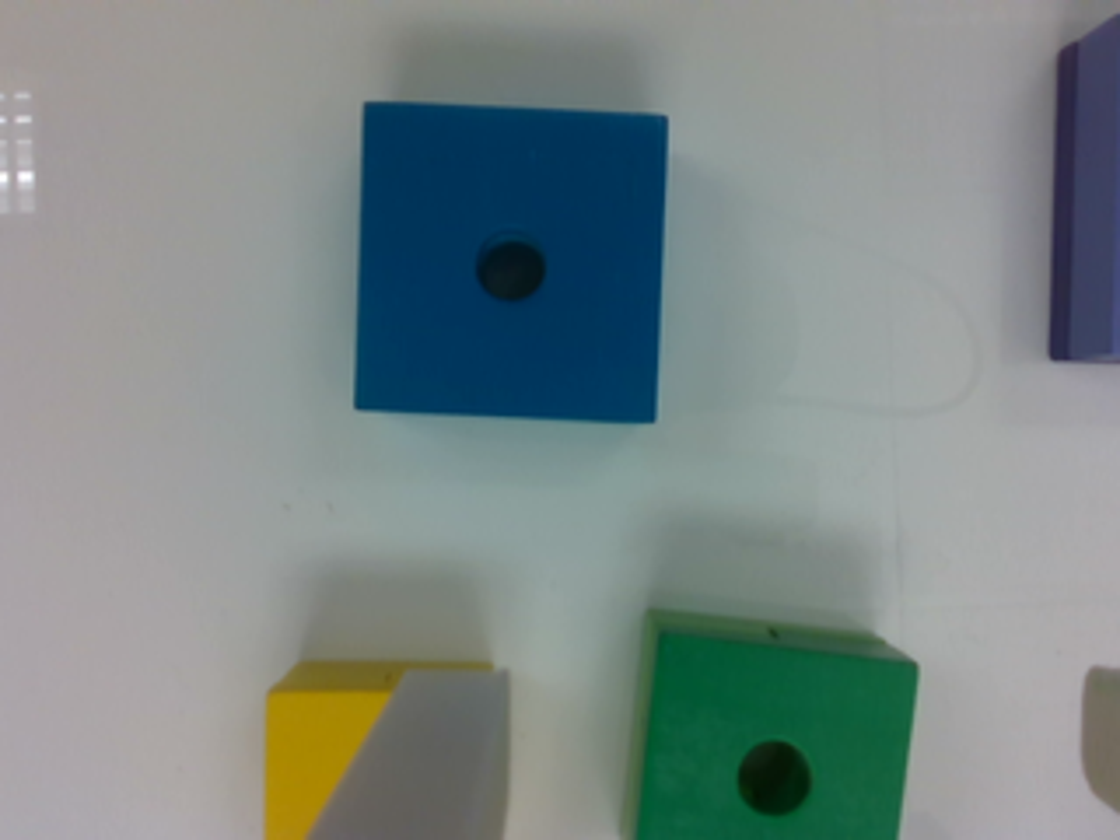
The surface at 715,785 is 3cm above the table.
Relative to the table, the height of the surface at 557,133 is 3cm.
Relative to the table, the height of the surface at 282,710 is 3cm.
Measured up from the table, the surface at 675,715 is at 3cm.
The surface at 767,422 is 0cm above the table.
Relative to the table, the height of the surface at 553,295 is 3cm.
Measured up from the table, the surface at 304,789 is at 3cm.
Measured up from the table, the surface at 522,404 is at 3cm.
